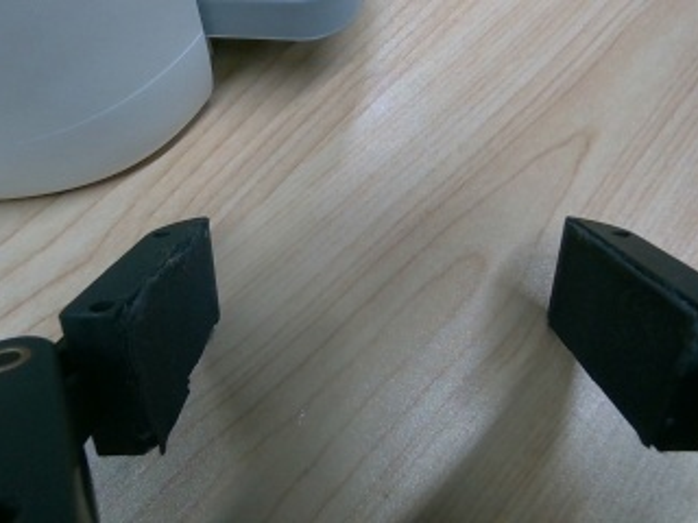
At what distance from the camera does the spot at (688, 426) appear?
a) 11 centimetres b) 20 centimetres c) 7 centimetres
c
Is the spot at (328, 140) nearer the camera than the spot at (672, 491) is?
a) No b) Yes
a
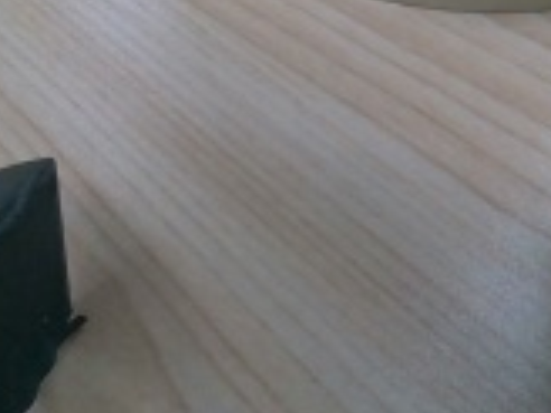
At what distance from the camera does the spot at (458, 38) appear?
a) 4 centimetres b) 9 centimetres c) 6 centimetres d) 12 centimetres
d
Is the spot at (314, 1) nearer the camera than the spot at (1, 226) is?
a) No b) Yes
a
